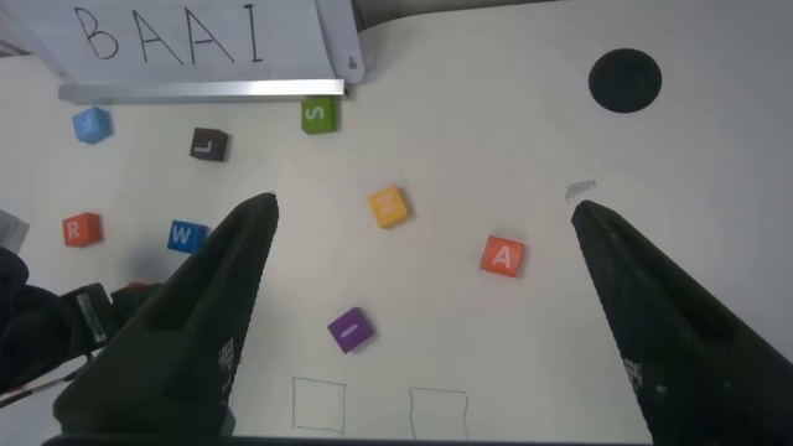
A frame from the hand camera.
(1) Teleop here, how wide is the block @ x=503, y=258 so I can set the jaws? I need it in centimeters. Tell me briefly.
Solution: The estimated width of the block @ x=503, y=258 is 3.3 centimeters.
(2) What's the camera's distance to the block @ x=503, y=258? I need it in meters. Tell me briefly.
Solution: The camera is separated from the block @ x=503, y=258 by 0.339 meters.
